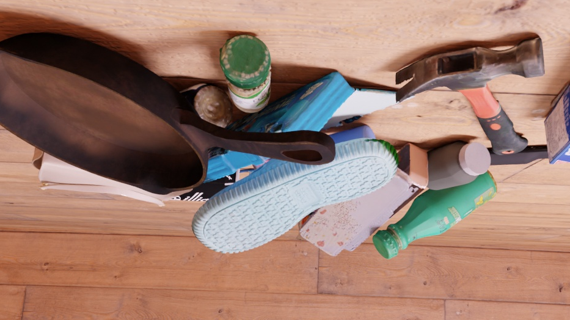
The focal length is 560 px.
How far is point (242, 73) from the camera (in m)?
0.48
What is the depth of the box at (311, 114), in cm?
63.1
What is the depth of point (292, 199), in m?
0.66
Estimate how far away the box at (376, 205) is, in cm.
83.2
